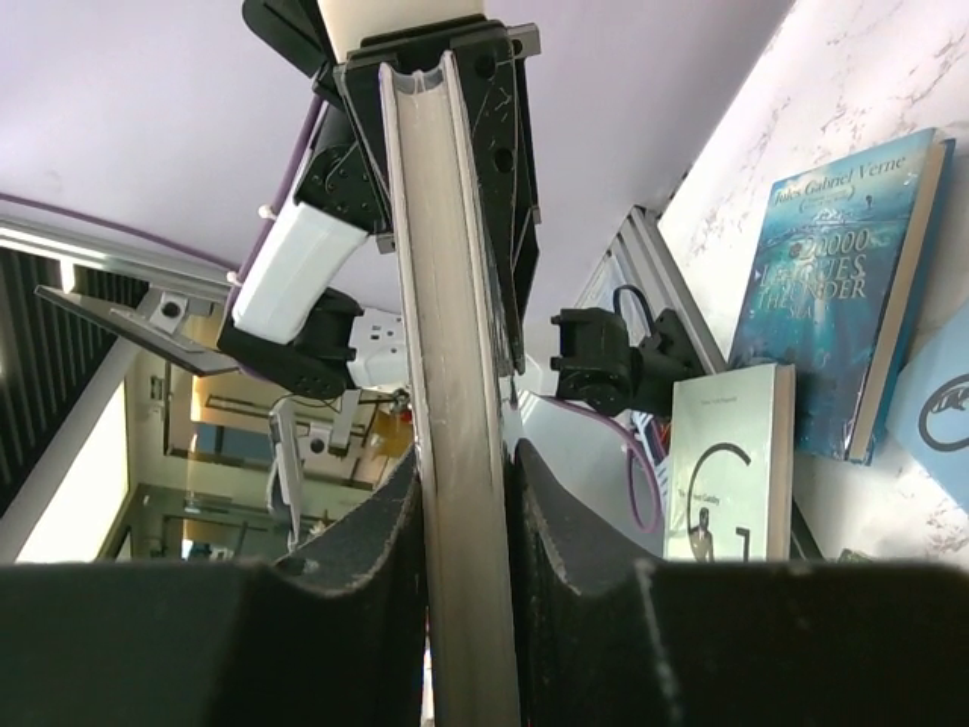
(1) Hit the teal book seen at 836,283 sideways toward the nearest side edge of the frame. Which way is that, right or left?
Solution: right
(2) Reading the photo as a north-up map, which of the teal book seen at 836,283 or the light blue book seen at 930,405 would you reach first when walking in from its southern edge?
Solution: the light blue book
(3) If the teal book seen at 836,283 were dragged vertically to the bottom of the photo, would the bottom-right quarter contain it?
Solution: yes
